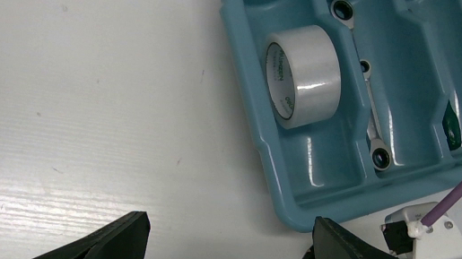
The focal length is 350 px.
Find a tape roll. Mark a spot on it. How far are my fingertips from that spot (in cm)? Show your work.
Where the fingertips would meet: at (227, 221), depth ≈ 14.9 cm
Tape roll: at (302, 66), depth ≈ 32.4 cm
Ahead = object depth − fingertip depth = 32.4 − 14.9 = 17.5 cm
Right of the fingertips ≈ 6.2 cm
Down from the fingertips ≈ -12.3 cm
Distance = √(ahead² + right² + down²) = √(17.5² + 6.2² + (-12.3)²) = 22.3 cm
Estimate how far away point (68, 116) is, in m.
0.340
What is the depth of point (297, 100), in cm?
33.2
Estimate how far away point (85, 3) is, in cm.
36.1
